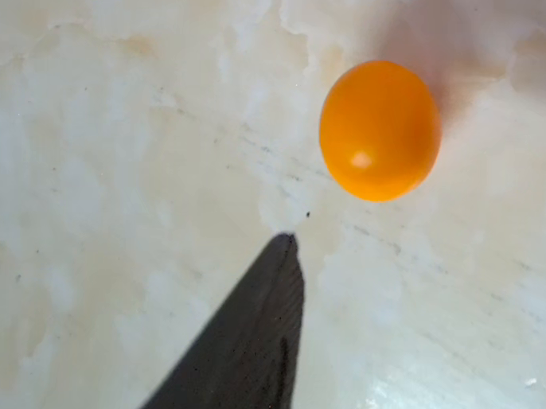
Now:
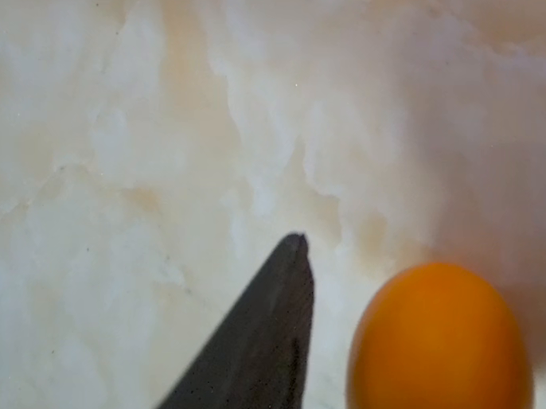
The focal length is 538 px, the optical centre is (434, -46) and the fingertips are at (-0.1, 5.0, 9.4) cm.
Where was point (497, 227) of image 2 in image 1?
[423, 46]
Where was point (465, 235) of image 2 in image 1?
[400, 52]
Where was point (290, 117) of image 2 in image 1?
out of view
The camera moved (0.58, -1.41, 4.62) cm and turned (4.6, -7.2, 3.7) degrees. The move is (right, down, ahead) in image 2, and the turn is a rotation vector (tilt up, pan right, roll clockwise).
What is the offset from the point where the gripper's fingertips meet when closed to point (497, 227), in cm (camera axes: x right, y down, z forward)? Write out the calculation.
In image 1: (423, 46)
Lens distortion: small
With the camera's turn undone = (423, 46) rotated by (-4.6, 7.2, -3.7) degrees = (499, 90)
Shift in y = 90 − 227 = -137 px
Pixels from centre = 90 − (-46) = 136 px
Depth = (focal length × move down − pixels from centre × move ahead) ÷ shift = (538 × (-1.41) − 136 × 4.62) ÷ (-137) = (-758.58 − 628.32) ÷ (-137) = -1386.9 ÷ (-137) = 10.1 cm
Right of the camera ≈ 1.2 cm
Down from the camera ≈ 4.8 cm
From the fingertips = (right, down, depth) − fingertips = (1.2, 4.8, 10.1) − (-0.1, 5.0, 9.4) = (1.3, -0.2, 0.7) cm
If I closed now, would that point be between the fingertips? maybe
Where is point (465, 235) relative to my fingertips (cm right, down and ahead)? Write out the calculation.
In image 1: (400, 52)
Lens distortion: small
With the camera's turn undone = (400, 52) rotated by (-4.6, 7.2, -3.7) degrees = (476, 97)
Shift in y = 97 − 235 = -138 px
Pixels from centre = 97 − (-46) = 143 px
Depth = (focal length × move down − pixels from centre × move ahead) ÷ shift = (538 × (-1.41) − 143 × 4.62) ÷ (-138) = (-758.58 − 660.66) ÷ (-138) = -1419.24 ÷ (-138) = 10.3 cm
Right of the camera ≈ 0.6 cm
Down from the camera ≈ 5.1 cm
From the fingertips = (right, down, depth) − fingertips = (0.6, 5.1, 10.3) − (-0.1, 5.0, 9.4) = (0.7, 0.1, 0.9) cm
If I closed now, would that point be between the fingertips? maybe
